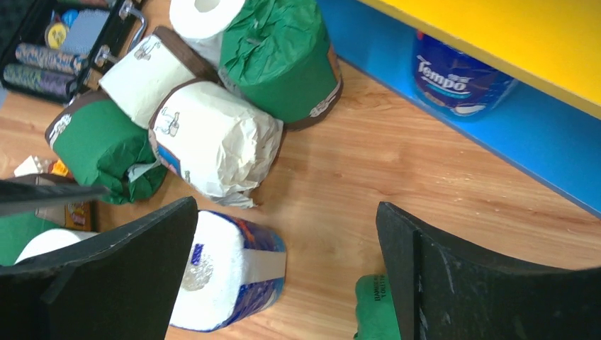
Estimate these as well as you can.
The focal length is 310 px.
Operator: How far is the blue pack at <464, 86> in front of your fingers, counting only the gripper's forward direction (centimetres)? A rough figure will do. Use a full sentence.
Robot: The forward offset of the blue pack at <464, 86> from the gripper's fingertips along the approach axis is 15 cm.
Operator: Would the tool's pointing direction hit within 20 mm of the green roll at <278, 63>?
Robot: No.
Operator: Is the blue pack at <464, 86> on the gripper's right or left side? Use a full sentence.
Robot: In this image, the blue pack at <464, 86> sits on the gripper's right.
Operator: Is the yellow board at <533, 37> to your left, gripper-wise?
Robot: No.
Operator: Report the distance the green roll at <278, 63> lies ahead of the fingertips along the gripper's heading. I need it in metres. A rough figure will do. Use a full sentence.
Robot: The green roll at <278, 63> lies ahead of the gripper tips, along the gripper axis, by 0.19 m.
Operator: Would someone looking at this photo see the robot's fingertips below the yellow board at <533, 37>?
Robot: Yes.
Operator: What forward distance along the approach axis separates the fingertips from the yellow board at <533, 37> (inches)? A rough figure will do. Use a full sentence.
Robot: Moving straight along its axis, the tool tip reaches the level of the yellow board at <533, 37> after 5 in.
